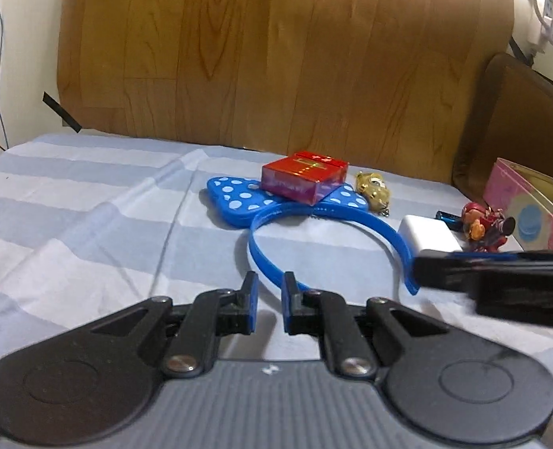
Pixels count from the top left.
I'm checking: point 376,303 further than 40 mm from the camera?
yes
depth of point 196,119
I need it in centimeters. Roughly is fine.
about 41 cm
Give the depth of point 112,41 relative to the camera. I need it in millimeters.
about 331 mm
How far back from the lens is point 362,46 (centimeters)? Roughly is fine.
about 35 cm
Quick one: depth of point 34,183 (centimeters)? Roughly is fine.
about 26 cm
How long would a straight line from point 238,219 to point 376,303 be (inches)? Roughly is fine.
about 6 in
